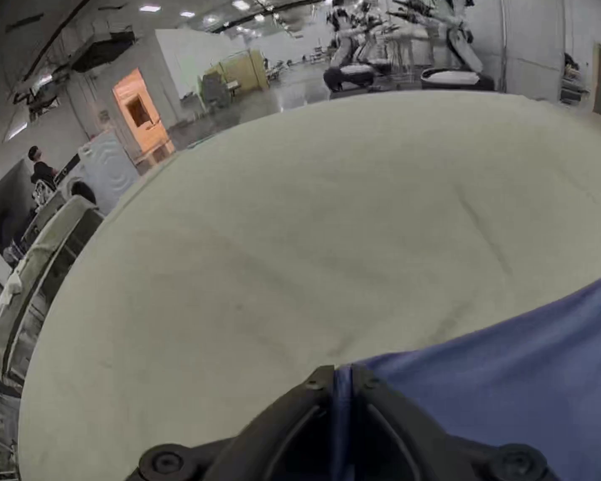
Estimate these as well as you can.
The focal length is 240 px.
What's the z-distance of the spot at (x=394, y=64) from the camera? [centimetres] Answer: around 330.9 cm
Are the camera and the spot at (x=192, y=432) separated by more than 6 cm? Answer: yes
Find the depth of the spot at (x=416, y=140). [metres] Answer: around 0.332 m
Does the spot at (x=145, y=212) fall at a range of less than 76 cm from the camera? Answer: yes
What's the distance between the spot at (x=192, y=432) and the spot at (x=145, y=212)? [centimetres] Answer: around 48.1 cm
